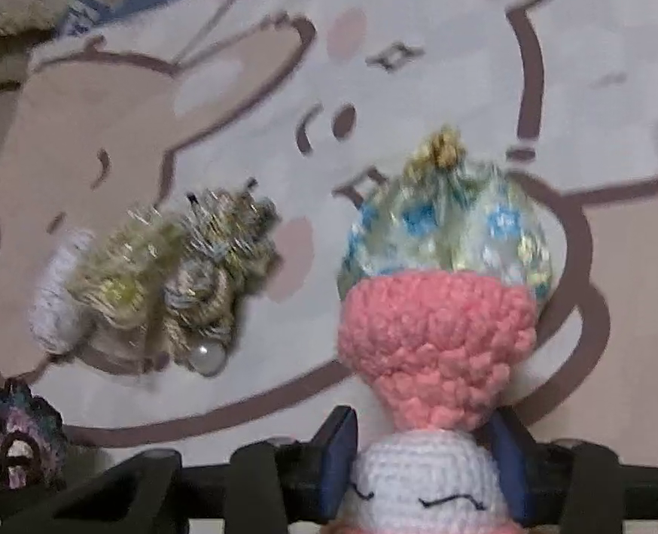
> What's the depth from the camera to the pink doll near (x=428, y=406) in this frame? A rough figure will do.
13 centimetres
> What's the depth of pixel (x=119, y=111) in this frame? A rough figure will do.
46 centimetres
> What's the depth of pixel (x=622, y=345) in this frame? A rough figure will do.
20 centimetres
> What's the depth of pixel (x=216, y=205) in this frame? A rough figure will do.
29 centimetres
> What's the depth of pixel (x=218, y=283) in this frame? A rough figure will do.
27 centimetres
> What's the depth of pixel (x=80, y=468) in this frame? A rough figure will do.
28 centimetres
